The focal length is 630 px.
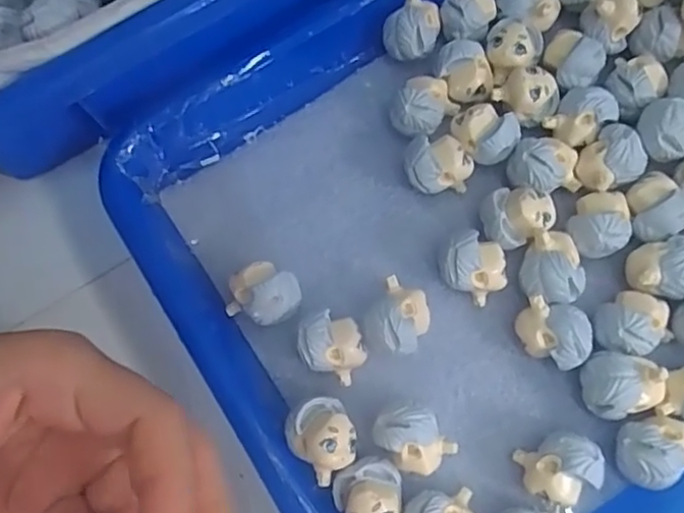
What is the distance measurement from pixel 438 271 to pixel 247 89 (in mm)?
115

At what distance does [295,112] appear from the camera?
289 mm

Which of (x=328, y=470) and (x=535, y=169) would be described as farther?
(x=535, y=169)

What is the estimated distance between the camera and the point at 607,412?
22.4 centimetres

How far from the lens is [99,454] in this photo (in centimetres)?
18.9

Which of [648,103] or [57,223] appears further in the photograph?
[57,223]

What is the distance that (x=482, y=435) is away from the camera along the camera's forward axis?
239mm

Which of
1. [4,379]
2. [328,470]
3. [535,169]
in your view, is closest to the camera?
[4,379]

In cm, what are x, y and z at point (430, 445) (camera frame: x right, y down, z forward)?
(3.1, 6.7, 22.3)

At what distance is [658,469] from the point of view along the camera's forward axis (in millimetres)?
212

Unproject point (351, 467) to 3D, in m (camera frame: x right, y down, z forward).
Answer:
(0.004, 0.075, 0.225)

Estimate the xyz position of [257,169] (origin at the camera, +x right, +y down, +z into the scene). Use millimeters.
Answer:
(-37, -38, 281)

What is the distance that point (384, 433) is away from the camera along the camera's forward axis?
0.22 metres

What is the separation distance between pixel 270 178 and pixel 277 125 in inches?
1.06

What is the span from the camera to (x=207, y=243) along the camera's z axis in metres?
0.27

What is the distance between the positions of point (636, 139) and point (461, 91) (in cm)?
7.4

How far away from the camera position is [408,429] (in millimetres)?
219

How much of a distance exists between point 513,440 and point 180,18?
0.678ft

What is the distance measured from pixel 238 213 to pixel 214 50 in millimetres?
72

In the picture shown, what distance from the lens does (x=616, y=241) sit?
0.780 feet

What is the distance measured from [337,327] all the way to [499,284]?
65 millimetres

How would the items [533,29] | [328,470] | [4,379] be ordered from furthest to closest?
[533,29]
[328,470]
[4,379]
